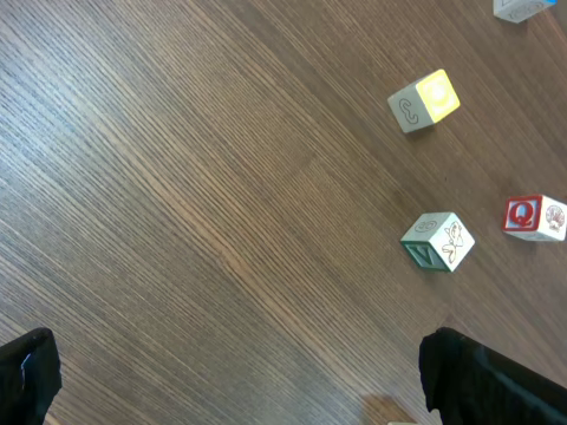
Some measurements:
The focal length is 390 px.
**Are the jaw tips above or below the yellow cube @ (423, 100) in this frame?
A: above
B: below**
B

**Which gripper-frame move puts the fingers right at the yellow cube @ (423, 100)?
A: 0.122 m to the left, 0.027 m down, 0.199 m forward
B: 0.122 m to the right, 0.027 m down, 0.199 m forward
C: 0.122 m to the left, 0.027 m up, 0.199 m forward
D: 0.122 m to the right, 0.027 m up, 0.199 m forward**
D

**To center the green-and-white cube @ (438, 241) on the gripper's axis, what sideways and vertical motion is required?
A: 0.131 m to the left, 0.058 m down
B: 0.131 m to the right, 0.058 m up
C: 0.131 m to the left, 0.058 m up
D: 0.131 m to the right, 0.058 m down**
D

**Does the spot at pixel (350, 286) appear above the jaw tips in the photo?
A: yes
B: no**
A

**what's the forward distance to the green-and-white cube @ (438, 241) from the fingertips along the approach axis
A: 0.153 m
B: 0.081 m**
A

